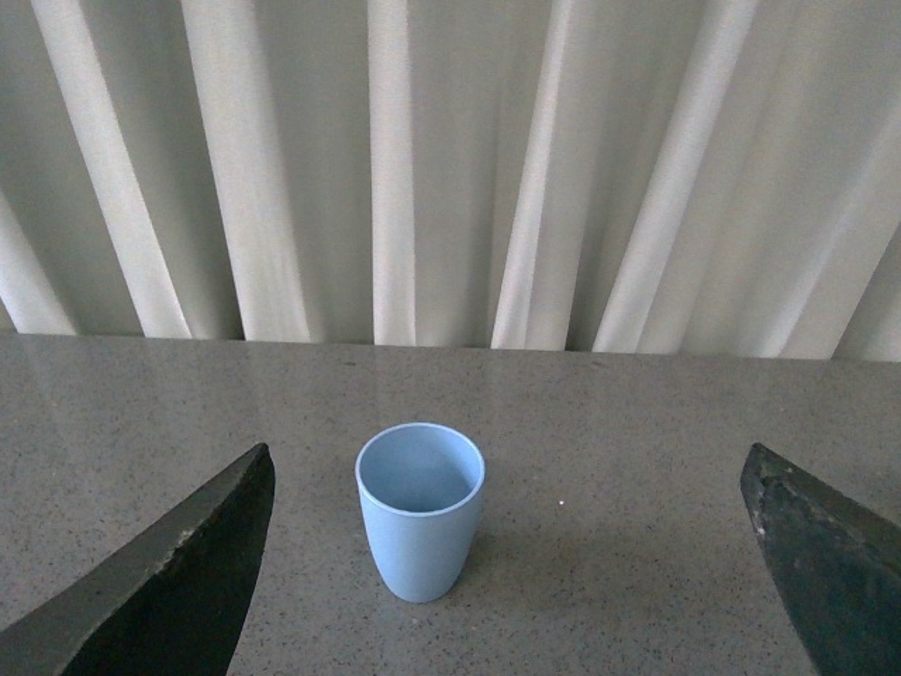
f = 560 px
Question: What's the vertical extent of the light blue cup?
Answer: 0.103 m

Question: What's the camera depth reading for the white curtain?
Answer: 0.529 m

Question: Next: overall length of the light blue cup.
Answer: 0.118 m

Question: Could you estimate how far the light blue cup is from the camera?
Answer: 0.399 m

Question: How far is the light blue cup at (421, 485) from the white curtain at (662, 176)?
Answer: 0.364 m

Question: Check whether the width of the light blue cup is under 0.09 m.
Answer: yes

